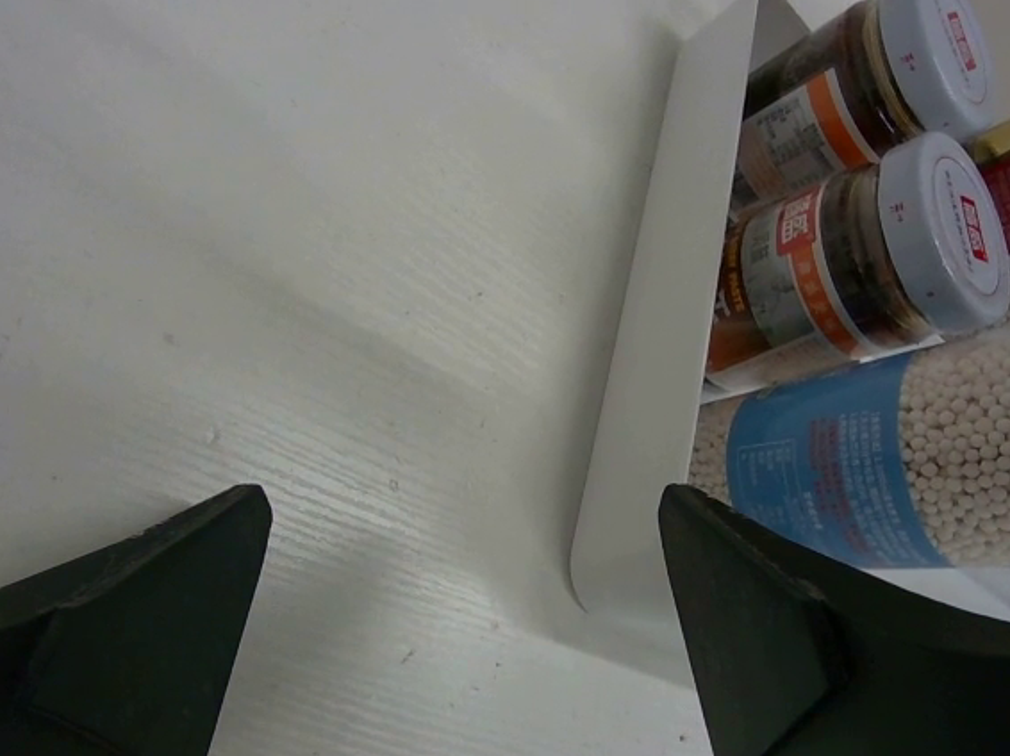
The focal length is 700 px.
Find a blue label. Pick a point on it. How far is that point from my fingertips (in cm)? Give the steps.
Where the fingertips would meet: pixel (460, 501), depth ~ 14.9 cm
Blue label: pixel (814, 471), depth ~ 18.5 cm
Ahead = object depth - fingertip depth = 18.5 - 14.9 = 3.6 cm
Right of the fingertips ~ 9.4 cm
Down from the fingertips ~ -0.4 cm
Distance = sqrt(ahead**2 + right**2 + down**2) = sqrt(3.6**2 + 9.4**2 + (-0.4)**2) = 10.1 cm
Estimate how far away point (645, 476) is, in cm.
20.4
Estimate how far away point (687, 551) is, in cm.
13.3
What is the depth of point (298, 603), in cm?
16.9
